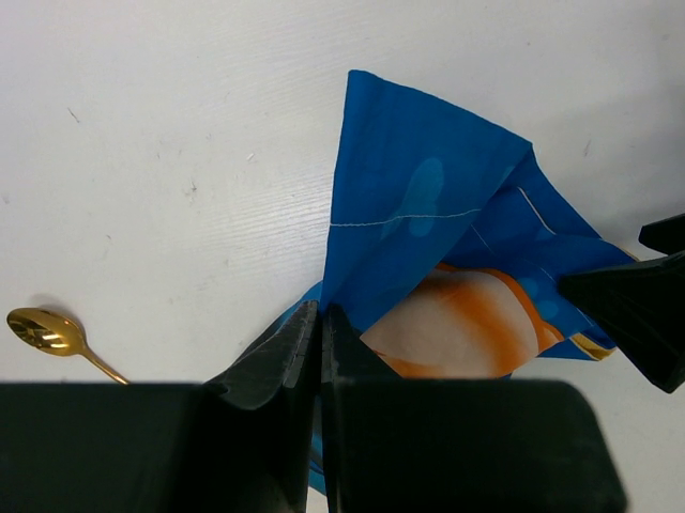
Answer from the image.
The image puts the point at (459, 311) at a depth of 28 centimeters.
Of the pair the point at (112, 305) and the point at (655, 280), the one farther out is the point at (112, 305).
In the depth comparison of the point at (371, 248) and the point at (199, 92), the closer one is the point at (371, 248).
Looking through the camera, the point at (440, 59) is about 33 centimeters away.
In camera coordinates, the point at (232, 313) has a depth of 37 centimeters.
